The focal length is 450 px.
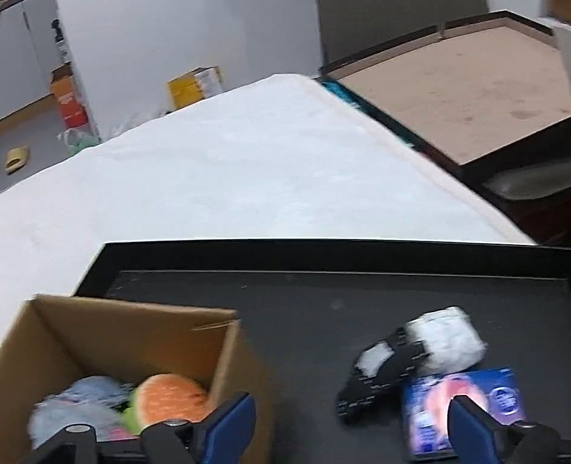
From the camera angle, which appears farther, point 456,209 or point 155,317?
point 456,209

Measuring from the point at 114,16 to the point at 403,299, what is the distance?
1.39 meters

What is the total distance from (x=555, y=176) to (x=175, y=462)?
1.679 ft

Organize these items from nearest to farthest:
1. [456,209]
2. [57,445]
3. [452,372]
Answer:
[57,445] → [452,372] → [456,209]

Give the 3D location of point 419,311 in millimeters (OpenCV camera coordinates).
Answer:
(94, 55, 300)

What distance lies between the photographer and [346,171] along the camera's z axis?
452mm

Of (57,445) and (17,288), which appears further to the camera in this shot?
(17,288)

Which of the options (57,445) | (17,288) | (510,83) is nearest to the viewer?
(57,445)

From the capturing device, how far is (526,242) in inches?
13.09

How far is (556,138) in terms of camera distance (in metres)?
0.45

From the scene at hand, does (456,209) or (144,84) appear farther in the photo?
(144,84)

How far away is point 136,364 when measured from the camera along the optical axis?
0.838 feet

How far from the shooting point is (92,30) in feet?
4.17

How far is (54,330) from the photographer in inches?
10.06

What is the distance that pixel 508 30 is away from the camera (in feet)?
2.22

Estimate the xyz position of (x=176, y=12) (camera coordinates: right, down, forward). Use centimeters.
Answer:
(-37.7, -73.5, 134.4)

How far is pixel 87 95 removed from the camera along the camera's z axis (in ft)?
4.53

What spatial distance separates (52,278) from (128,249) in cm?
12.0

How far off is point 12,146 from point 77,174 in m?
1.84

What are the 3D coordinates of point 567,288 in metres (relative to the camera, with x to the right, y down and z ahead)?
(0.211, 0.037, 0.288)

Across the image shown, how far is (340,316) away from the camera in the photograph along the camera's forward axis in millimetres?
311

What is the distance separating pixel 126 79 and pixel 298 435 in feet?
4.70

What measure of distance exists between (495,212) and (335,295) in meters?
0.17
